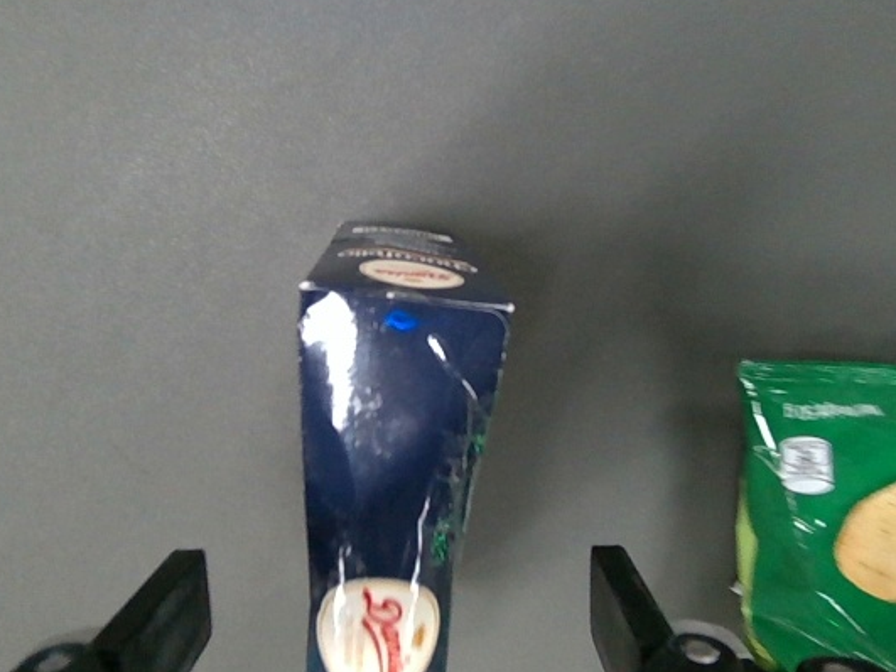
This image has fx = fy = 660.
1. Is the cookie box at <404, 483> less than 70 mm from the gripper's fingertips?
Yes
